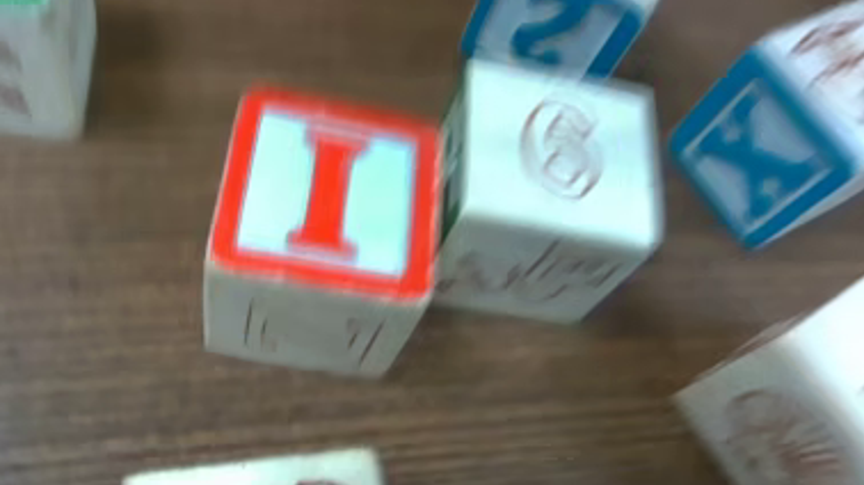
1. Does a 0.081 metres opening suffice to grasp the white cube at (x=552, y=202) across its width? (yes/no)
Yes
2. Camera-to-white cube at (x=552, y=202) range? A rough figure will do. Reply in plain English.
The white cube at (x=552, y=202) has a depth from the camera of 0.11 metres.
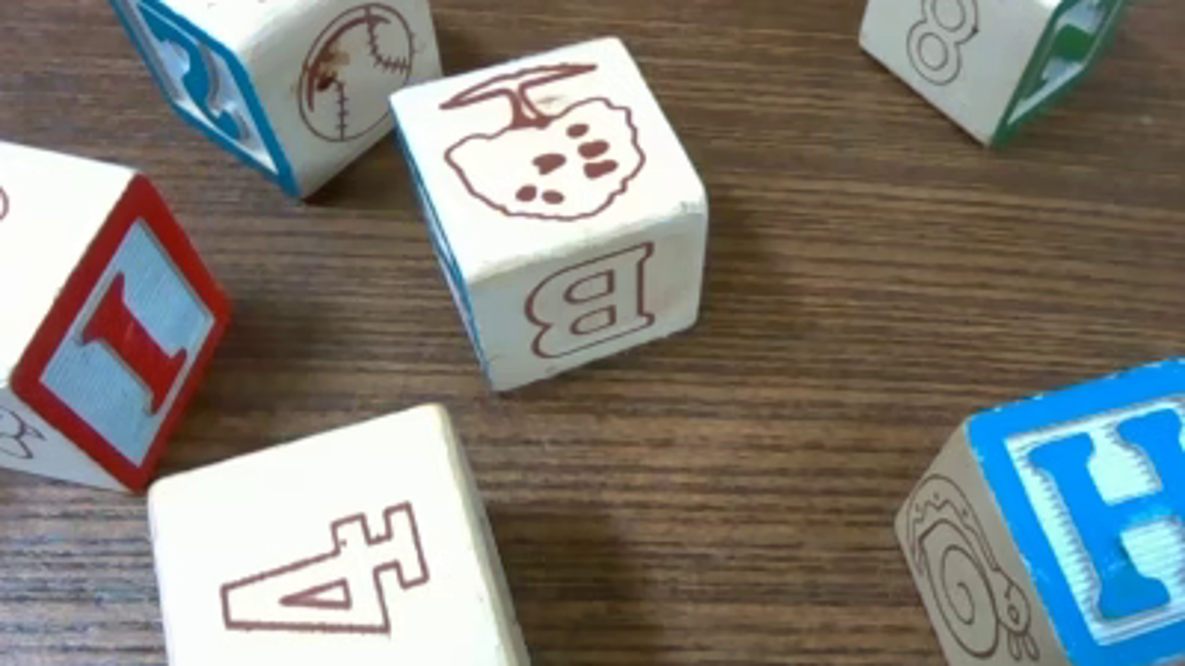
3. Camera-to-white cube at (x=552, y=173) range? A rough figure will do. Reply in plain English.
The white cube at (x=552, y=173) has a depth from the camera of 0.11 metres.
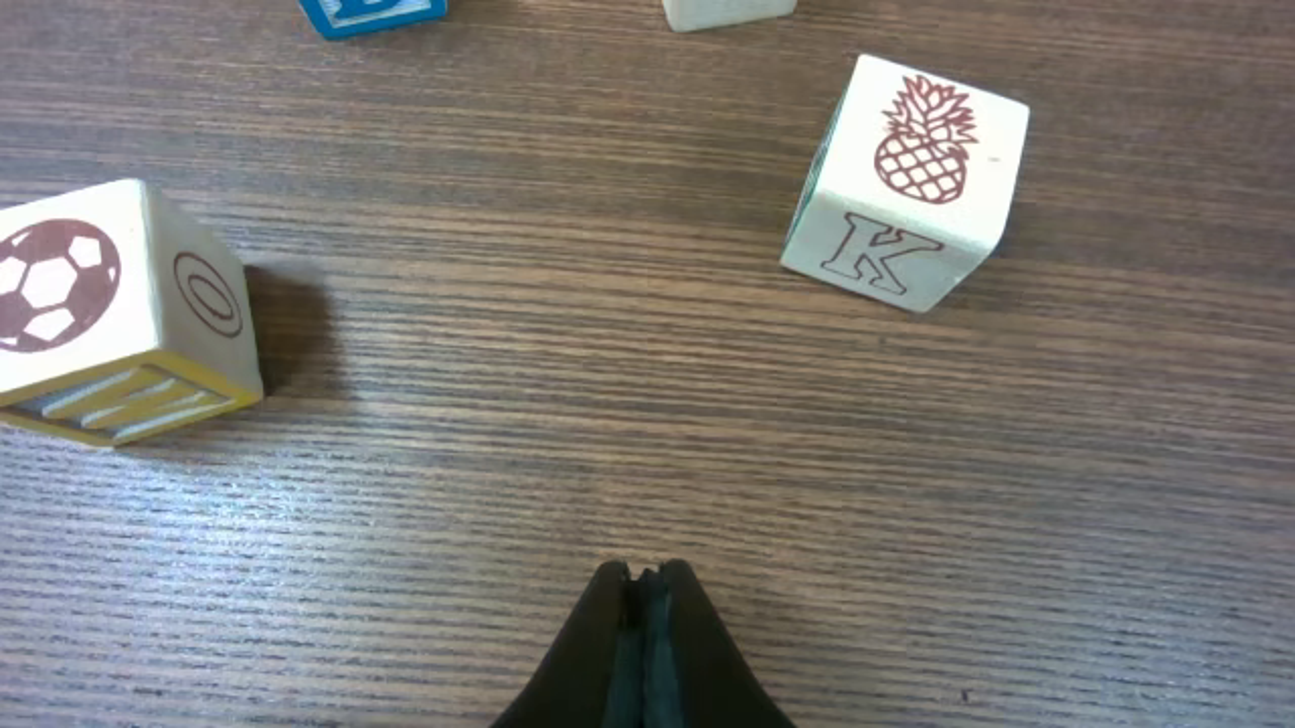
4. Camera-to-cube at (x=128, y=342) range? A rough figure will do. Reply in plain English.
The cube at (x=128, y=342) has a depth from the camera of 0.09 metres.
